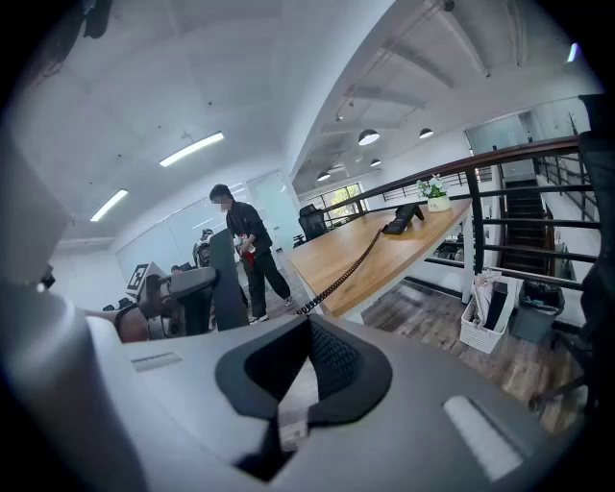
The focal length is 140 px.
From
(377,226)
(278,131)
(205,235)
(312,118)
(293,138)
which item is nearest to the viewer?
(377,226)

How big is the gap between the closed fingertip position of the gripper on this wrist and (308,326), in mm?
14

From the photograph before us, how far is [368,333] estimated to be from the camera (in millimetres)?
74

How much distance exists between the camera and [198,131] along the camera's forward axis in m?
1.910

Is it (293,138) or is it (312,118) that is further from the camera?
(293,138)

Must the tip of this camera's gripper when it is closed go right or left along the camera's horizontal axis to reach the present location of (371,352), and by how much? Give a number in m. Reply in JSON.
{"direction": "right", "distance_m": 0.036}

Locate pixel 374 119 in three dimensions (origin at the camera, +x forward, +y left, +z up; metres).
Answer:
(3.137, -1.785, 3.445)

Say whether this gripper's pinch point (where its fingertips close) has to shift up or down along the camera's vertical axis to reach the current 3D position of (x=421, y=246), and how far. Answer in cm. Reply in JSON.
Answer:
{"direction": "up", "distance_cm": 4.3}

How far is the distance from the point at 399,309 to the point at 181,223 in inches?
171.43

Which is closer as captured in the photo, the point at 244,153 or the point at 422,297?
the point at 422,297

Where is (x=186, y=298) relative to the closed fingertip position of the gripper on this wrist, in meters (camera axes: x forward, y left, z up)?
(0.081, 0.194, -0.037)

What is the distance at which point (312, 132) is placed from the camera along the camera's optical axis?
185.1cm

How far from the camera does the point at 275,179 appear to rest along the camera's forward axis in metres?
3.349

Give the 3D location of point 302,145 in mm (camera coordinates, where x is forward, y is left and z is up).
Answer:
(2203, 133, 1660)

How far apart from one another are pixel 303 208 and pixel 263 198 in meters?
1.370

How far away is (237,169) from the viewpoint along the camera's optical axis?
3001 mm

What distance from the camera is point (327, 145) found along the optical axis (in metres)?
4.132

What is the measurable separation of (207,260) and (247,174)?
7.755ft

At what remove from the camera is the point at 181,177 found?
2575 mm

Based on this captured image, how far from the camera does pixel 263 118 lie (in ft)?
7.718

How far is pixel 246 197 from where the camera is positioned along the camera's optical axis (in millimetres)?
3262

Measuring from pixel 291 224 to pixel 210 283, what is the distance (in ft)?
11.438

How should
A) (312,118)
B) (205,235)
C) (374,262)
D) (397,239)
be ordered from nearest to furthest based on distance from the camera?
(374,262) < (397,239) < (312,118) < (205,235)

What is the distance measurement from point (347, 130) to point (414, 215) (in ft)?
13.582

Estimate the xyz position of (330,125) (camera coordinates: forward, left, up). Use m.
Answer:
(3.116, -0.511, 3.018)

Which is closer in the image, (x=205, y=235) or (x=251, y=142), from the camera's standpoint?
(x=205, y=235)

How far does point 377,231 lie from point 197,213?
376.4cm
